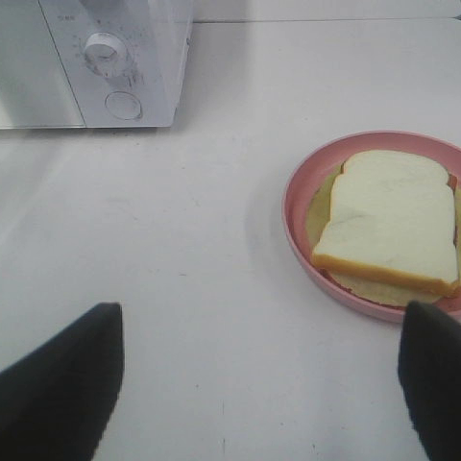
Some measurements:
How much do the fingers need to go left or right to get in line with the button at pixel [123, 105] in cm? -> 13.5 centimeters left
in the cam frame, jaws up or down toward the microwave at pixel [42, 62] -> Up
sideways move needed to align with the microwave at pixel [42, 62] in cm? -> 20.0 centimeters left
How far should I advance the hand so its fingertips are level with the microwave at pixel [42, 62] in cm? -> 38.0 centimeters
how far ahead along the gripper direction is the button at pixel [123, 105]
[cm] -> 40.3 centimeters
